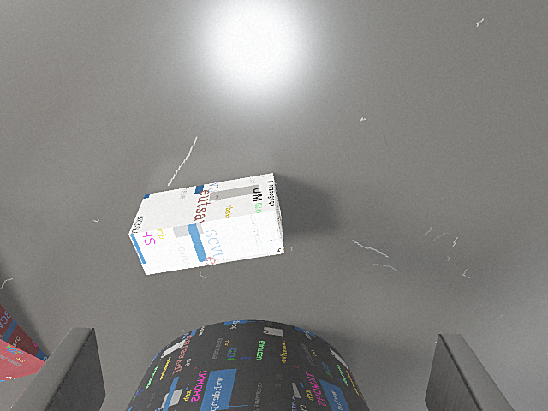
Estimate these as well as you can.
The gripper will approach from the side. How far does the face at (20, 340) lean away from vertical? 0 deg
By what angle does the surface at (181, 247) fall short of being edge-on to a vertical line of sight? 90 deg
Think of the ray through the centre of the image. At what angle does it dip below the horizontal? 57 deg
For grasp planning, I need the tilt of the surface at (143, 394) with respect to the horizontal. 77 deg
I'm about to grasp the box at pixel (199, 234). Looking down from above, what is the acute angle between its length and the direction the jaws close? 11 deg
